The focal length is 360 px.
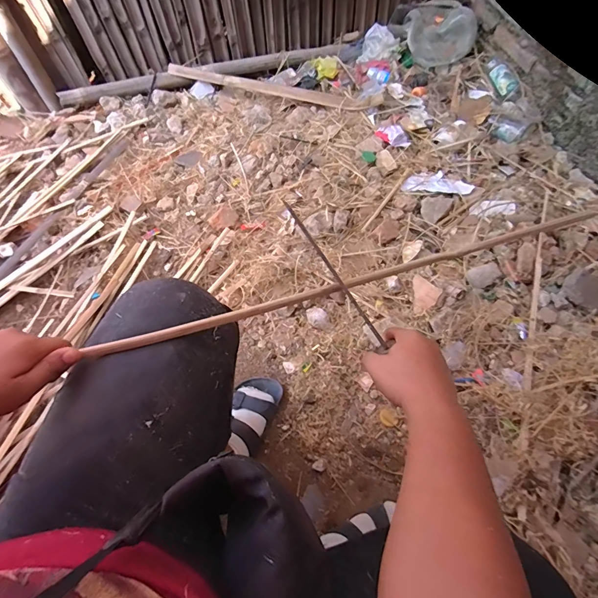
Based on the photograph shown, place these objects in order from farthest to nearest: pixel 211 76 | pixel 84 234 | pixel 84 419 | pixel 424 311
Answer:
pixel 211 76, pixel 84 234, pixel 424 311, pixel 84 419

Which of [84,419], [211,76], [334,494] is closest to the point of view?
[84,419]

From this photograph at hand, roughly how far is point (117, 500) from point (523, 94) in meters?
1.434

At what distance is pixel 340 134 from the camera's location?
111.8 cm

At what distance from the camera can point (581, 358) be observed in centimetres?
70.4

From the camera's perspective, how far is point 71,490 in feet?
1.172

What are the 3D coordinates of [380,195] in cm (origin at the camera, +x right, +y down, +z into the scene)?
(22.7, -29.0, 100.3)

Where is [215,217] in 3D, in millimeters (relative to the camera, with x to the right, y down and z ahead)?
(-230, -224, 992)

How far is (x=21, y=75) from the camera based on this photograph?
1084 millimetres

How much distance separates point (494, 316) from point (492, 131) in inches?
25.35

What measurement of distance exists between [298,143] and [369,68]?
0.405 metres

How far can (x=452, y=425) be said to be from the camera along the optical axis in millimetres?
332

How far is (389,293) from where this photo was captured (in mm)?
870

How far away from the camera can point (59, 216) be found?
0.993m

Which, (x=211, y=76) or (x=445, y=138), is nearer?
(x=445, y=138)

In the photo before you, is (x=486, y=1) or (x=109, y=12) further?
(x=486, y=1)

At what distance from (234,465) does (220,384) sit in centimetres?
13.5

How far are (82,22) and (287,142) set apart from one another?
693 mm

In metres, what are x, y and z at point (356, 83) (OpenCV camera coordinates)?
(0.196, -0.739, 1.238)

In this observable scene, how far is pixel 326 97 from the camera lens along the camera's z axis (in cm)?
119.7

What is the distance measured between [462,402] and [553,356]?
0.674 ft

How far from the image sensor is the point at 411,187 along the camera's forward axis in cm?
100.2

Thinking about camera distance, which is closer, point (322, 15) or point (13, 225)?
point (13, 225)
